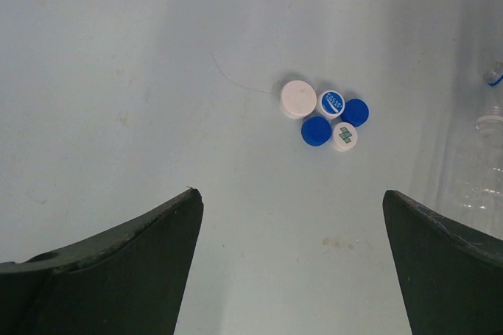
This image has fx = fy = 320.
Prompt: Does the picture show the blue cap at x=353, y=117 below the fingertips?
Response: No.

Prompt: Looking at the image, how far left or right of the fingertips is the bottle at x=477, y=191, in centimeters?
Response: Approximately 22.9 centimeters right.

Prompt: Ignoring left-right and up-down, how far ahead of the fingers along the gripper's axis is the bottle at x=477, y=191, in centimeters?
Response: The bottle at x=477, y=191 is 13.4 centimeters ahead.

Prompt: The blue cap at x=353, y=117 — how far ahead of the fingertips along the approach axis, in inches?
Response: That'd be 6.8 inches.

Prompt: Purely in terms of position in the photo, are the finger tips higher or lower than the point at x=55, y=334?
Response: The finger tips are higher in the photo.

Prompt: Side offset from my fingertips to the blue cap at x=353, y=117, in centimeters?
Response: Close to 6.8 centimeters right.

